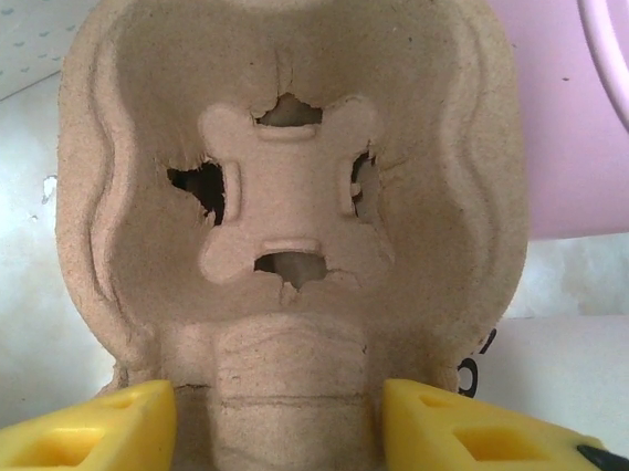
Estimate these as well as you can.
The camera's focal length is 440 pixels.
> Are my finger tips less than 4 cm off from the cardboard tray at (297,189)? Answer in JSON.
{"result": false}
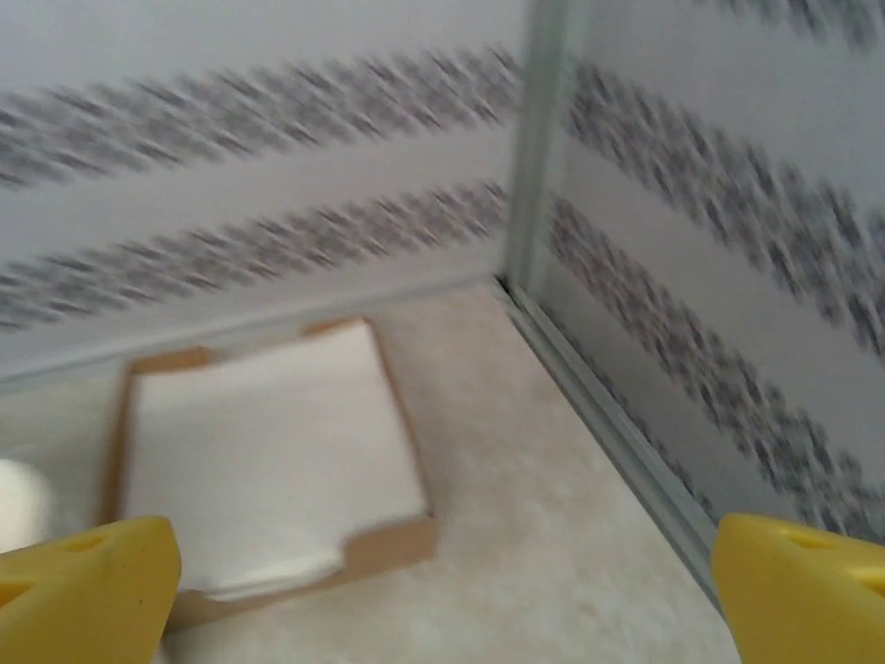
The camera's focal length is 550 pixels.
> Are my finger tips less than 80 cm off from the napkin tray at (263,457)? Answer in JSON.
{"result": true}
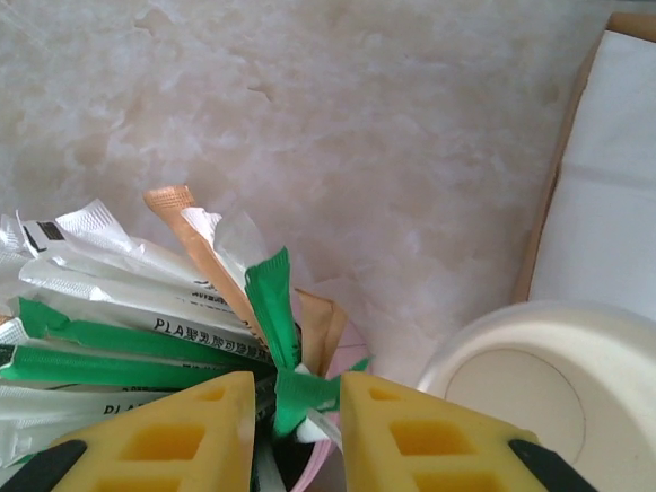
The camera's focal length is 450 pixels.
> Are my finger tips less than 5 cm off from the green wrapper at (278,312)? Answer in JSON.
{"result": true}
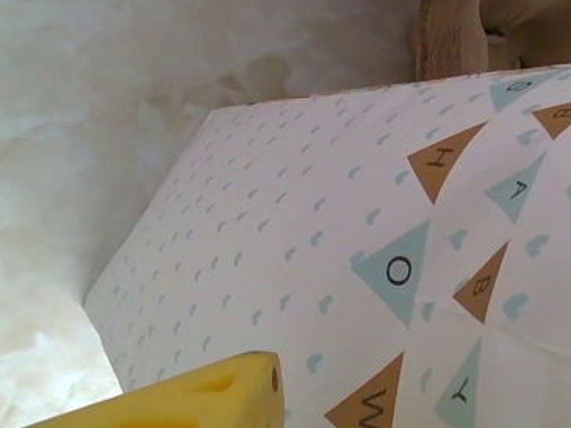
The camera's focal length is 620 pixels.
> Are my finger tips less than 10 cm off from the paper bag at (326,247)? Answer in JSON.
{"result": true}
